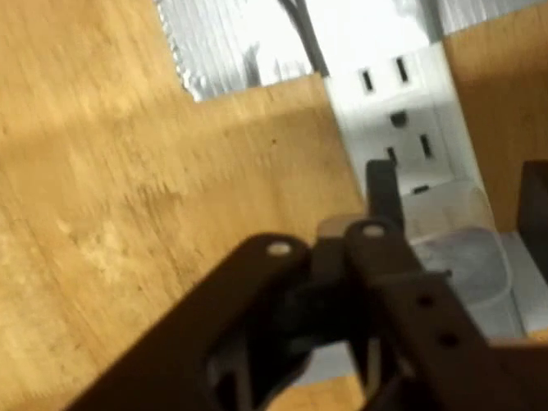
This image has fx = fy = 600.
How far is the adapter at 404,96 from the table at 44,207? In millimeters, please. ~171 millimeters.
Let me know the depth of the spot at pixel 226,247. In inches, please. ~10.7 inches.
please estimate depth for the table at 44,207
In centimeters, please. ~28.5 centimeters.
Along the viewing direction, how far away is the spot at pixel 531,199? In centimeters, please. ~16.2 centimeters.
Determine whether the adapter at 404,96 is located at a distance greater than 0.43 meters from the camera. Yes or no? No.
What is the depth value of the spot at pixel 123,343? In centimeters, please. ~30.0 centimeters.
